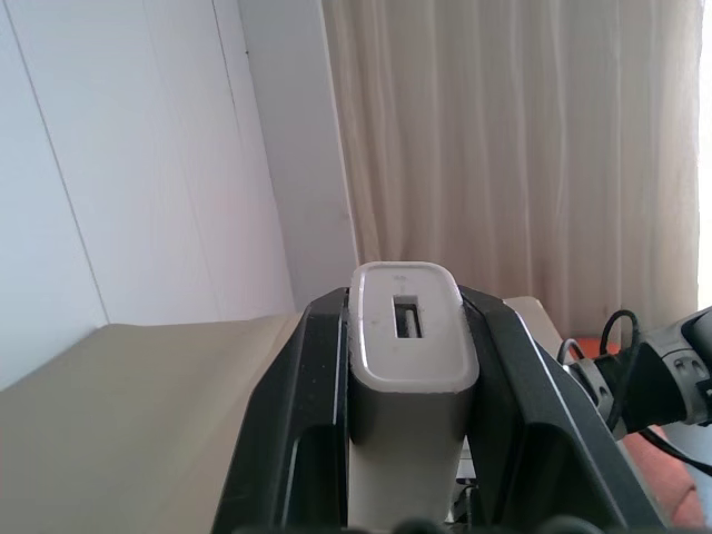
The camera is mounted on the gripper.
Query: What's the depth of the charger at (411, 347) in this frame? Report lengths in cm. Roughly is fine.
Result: about 8 cm
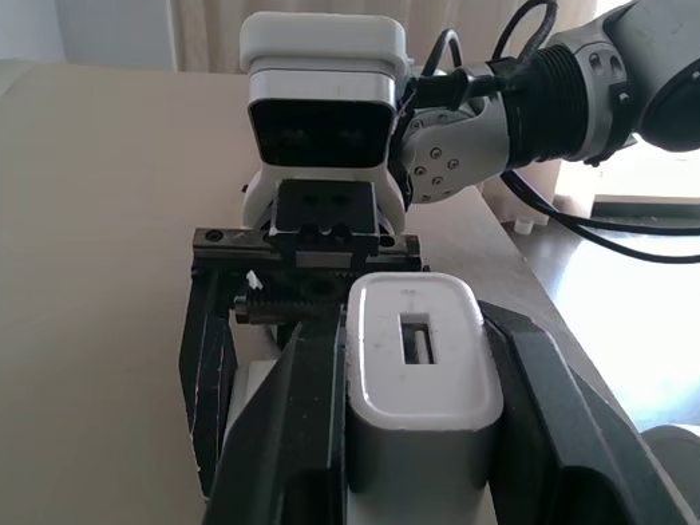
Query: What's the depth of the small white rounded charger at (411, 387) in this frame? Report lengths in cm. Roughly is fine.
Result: about 8 cm
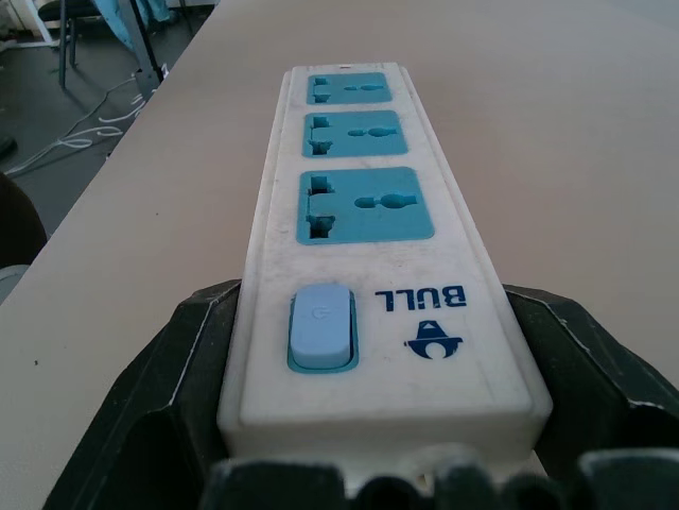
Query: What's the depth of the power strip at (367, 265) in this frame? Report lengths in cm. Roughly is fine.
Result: about 9 cm
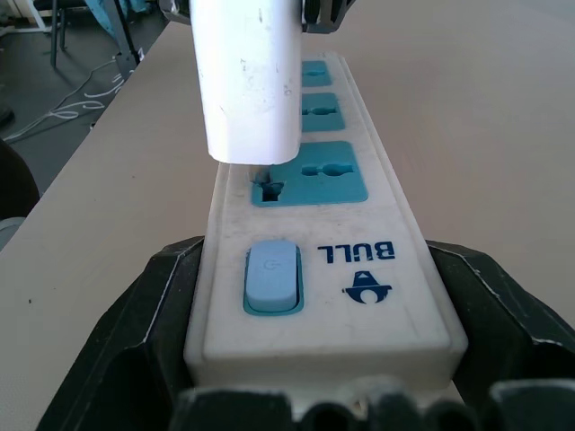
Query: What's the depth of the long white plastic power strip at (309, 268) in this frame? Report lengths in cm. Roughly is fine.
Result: about 8 cm
